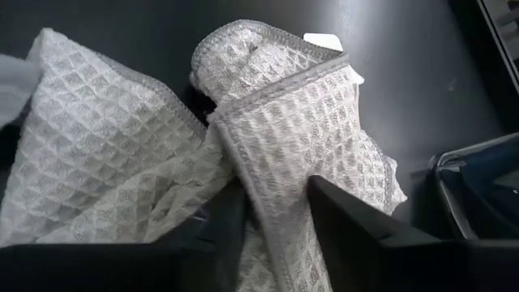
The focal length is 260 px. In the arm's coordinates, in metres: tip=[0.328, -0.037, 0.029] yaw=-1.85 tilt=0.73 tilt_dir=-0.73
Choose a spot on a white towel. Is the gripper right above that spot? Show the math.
White towel: pixel (276, 122)
Spot straight below the gripper: (283, 188)
Offset right in the image: about -0.010 m
Offset up in the image: about 0.022 m
Image right, in the arm's axes = (cos(yaw), sin(yaw)) = (cos(-1.85), sin(-1.85)) = (-0.276, -0.961)
Image up, in the arm's axes = (-sin(yaw), cos(yaw)) = (0.961, -0.276)
Move = offset right * image right + offset up * image up = -0.010 * (-0.276, -0.961) + 0.022 * (0.961, -0.276) = (0.024, 0.004) m
Target = tip + move = (0.328, -0.037) + (0.024, 0.004) = (0.352, -0.033) m
Length of the move = sqrt(0.024^2 + 0.004^2) = 0.024 m
Lined up (within 0.02 m)? 0.024 >= 0.02, so no
